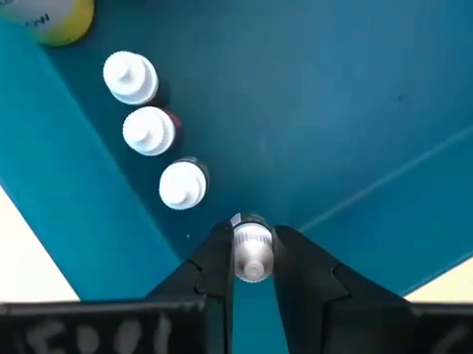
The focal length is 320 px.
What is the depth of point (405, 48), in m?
0.15
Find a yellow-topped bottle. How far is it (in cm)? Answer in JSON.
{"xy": [57, 20], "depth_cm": 12.1}
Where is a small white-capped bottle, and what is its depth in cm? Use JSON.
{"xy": [131, 79], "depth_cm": 10.5}
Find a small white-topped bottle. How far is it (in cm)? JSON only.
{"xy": [151, 129], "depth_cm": 10.8}
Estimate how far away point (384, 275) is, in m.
0.10
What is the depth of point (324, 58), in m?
0.15
